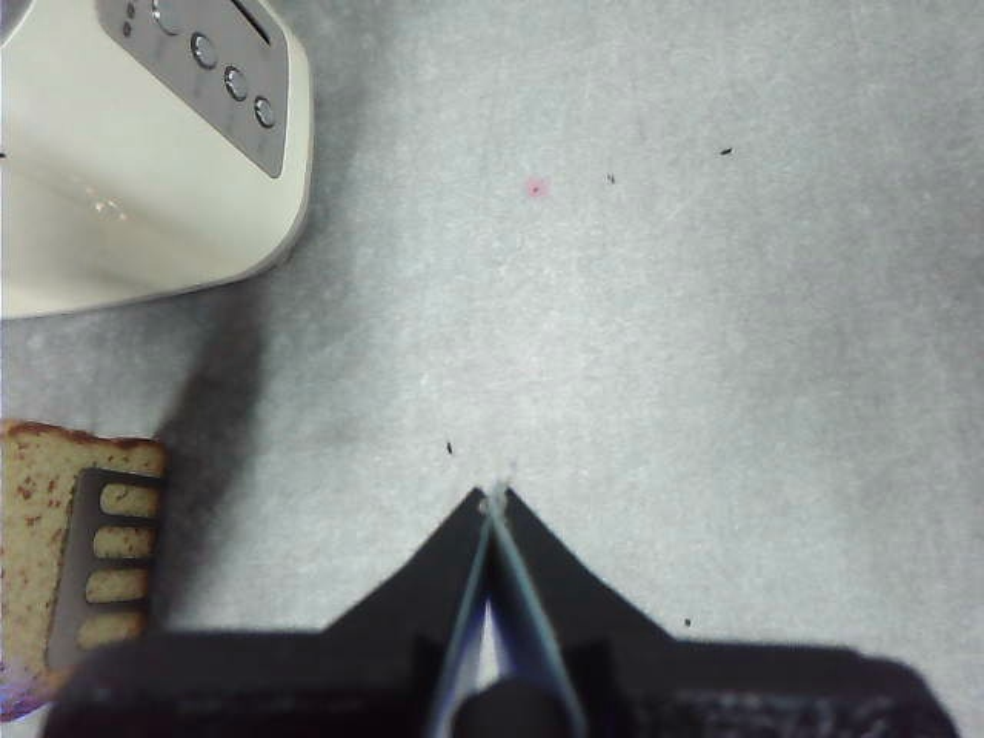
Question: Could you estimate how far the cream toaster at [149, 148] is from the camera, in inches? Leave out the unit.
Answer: 10.1

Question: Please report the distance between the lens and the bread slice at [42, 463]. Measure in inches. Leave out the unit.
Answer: 10.5

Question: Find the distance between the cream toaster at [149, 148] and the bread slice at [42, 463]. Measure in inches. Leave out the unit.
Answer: 5.0

